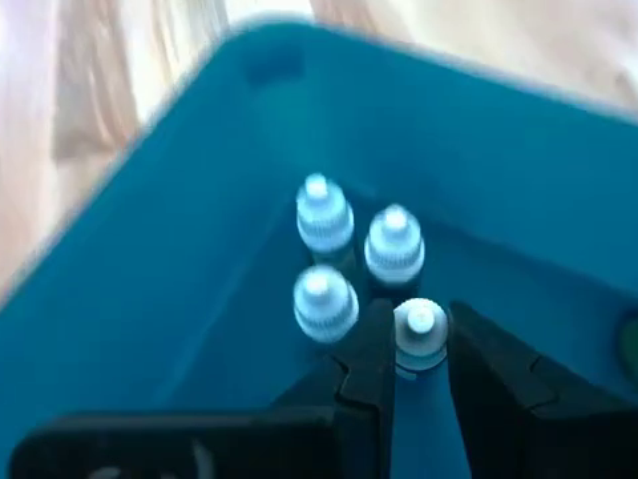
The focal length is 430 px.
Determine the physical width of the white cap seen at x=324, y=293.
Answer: 1.7 centimetres.
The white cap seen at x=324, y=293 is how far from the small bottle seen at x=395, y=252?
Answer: 2.2 centimetres.
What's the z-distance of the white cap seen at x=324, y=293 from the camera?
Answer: 11.0 centimetres.
